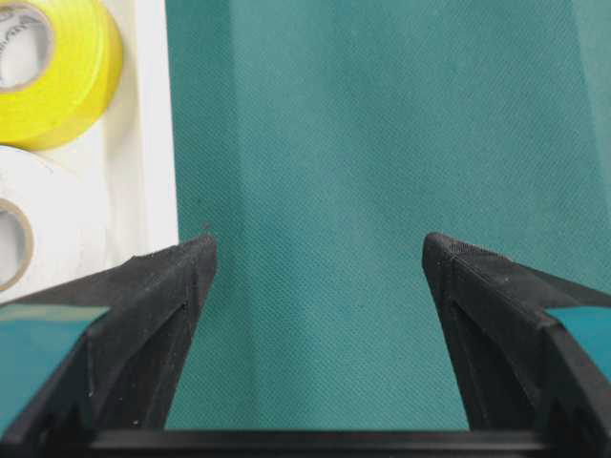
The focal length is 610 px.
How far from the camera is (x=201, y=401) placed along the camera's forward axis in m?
0.231

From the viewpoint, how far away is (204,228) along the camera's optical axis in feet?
0.779

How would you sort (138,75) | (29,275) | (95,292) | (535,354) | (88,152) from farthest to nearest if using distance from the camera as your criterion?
(88,152) → (29,275) → (138,75) → (95,292) → (535,354)

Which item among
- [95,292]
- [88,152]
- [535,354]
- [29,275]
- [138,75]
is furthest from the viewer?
[88,152]

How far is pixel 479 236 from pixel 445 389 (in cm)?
5.8

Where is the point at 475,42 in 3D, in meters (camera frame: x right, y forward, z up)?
(0.069, 0.232, 0.070)

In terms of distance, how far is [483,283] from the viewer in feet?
0.377

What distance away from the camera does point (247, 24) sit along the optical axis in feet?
0.798

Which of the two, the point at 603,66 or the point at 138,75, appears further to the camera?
the point at 603,66

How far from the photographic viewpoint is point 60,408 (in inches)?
3.59

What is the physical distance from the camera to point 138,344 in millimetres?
122

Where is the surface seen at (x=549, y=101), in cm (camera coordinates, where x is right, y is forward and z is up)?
(9.5, 22.7, 4.6)

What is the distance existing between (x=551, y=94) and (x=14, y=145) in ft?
0.671

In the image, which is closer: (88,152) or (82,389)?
(82,389)

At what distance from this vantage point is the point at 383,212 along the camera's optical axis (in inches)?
9.07

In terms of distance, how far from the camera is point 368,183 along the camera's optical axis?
0.761ft

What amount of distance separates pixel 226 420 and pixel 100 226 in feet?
0.295

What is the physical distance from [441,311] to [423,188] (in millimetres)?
92

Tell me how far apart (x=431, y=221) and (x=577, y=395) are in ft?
0.480

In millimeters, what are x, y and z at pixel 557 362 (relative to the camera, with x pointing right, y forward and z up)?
(37, 87, -20)

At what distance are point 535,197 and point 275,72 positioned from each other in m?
0.110

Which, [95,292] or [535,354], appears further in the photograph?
[95,292]

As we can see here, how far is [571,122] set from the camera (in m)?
0.225
